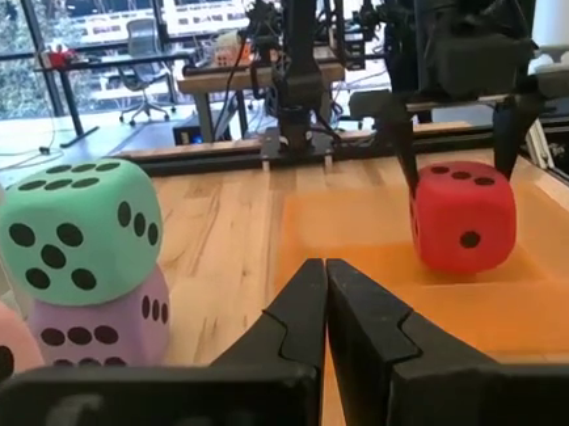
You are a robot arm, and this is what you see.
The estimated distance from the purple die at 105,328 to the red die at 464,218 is 11 in.
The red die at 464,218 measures 3 in across.
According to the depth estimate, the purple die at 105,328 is 12 in from the camera.
